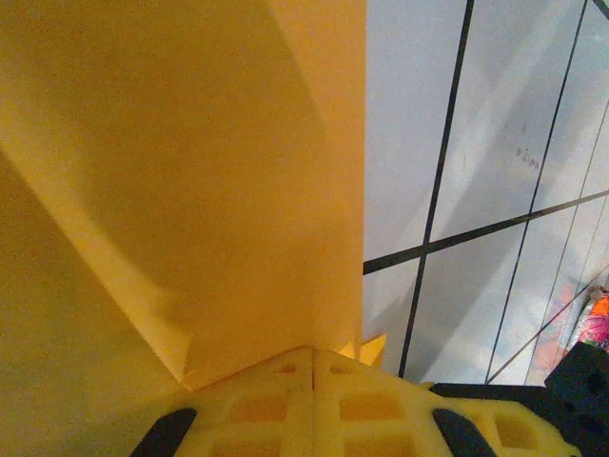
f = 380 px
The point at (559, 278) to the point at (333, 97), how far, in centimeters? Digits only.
28.3
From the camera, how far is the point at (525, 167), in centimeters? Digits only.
16.5
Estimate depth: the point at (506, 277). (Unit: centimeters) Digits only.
18.9
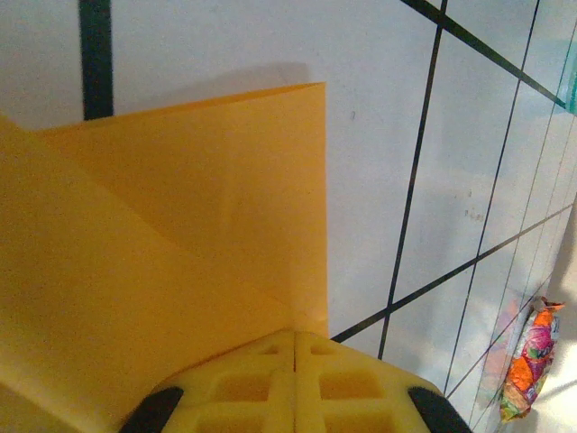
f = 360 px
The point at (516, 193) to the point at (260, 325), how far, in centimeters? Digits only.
22.3
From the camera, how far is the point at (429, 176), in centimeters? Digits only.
13.1
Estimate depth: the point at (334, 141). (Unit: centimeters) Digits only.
8.8
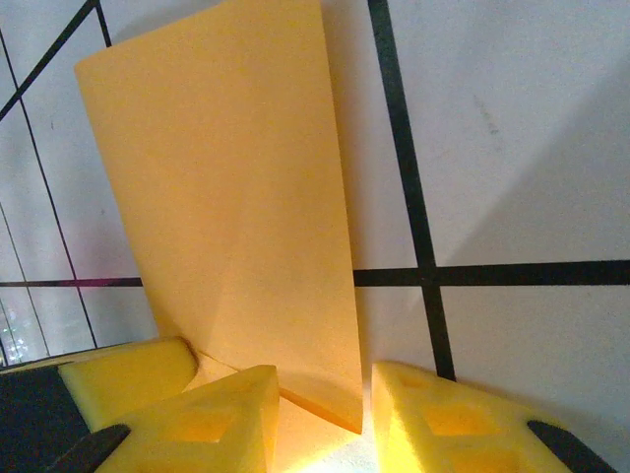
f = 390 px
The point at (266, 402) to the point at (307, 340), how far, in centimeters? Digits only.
2.4
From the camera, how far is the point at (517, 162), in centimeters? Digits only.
6.3
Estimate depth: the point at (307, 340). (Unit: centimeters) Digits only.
10.0
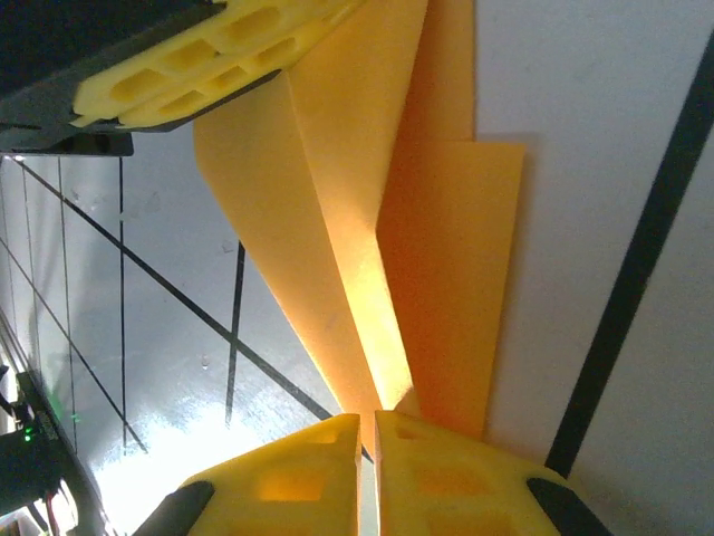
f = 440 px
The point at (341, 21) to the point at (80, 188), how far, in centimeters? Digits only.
21.2
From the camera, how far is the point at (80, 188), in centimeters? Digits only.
24.0
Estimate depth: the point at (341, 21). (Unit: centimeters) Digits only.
8.9
